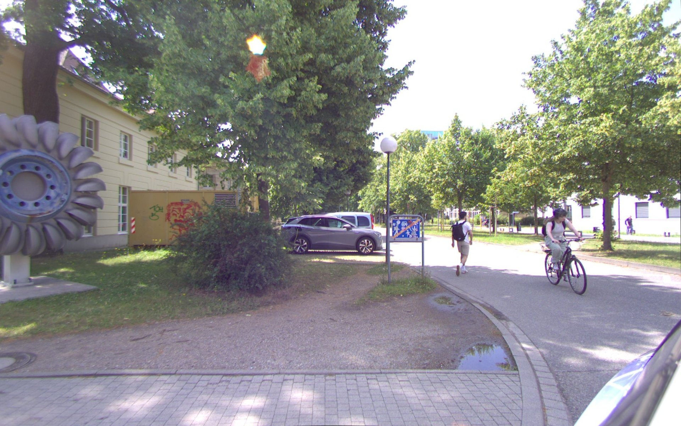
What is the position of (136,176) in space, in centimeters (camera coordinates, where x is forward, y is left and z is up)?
(2257, 1280, 201)

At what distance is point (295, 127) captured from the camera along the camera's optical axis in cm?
668

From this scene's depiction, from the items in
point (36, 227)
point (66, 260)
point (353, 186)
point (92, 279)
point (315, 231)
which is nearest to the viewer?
point (36, 227)

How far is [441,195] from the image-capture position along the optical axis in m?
27.9

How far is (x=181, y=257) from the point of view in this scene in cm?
709

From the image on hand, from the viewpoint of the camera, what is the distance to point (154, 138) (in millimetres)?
7078

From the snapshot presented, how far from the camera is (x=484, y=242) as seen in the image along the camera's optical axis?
64.2ft

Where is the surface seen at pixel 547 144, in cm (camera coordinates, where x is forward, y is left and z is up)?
(1323, -796, 232)

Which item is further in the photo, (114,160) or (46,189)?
(114,160)

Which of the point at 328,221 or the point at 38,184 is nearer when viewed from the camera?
the point at 38,184

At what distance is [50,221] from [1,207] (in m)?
0.77

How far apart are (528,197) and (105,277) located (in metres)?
29.4

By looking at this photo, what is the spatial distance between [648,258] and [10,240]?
15.7m

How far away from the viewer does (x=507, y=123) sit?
50.0ft

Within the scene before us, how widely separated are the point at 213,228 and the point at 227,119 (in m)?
1.81

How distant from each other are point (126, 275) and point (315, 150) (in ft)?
17.2

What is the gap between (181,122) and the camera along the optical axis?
6.23 metres

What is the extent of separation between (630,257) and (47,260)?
59.4 ft

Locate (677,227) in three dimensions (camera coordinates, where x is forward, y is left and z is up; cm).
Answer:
(2990, -2901, -153)

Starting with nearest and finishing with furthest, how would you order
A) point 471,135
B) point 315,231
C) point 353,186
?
1. point 315,231
2. point 471,135
3. point 353,186

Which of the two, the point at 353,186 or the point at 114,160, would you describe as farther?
the point at 353,186

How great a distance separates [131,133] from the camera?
21986 mm

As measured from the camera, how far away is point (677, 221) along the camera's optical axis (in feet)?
98.2
